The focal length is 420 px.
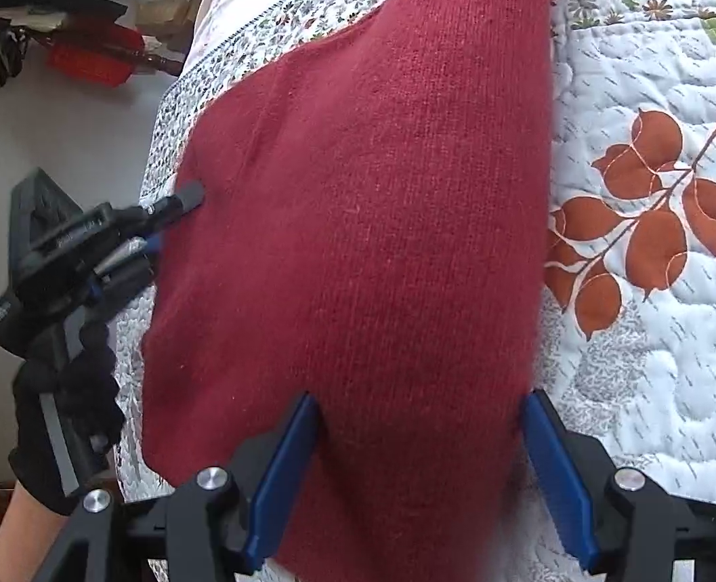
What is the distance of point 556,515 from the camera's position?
0.253 feet

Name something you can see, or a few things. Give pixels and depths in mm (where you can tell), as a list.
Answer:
- dark red knit sweater (366, 225): 121 mm
- wall rack (54, 29)

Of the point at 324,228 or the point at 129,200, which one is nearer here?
the point at 324,228

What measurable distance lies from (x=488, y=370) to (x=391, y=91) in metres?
0.093

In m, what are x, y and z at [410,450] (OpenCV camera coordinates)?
(0.014, 0.044, 0.109)

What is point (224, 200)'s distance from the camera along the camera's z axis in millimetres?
228

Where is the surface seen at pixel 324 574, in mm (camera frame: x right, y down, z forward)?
(-17, 111, 137)

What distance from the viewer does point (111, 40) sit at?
4.454 ft

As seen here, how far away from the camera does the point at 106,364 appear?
25.4 cm

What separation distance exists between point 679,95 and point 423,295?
0.113m

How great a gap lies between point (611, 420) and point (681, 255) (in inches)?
2.23

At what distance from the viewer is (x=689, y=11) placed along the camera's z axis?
3.58 inches

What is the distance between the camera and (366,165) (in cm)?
12.6

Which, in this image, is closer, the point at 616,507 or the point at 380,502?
the point at 616,507

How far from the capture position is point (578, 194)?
12.5cm

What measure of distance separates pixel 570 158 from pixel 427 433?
105 millimetres

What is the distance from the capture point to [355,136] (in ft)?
0.436

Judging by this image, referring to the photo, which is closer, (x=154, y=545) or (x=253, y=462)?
(x=154, y=545)
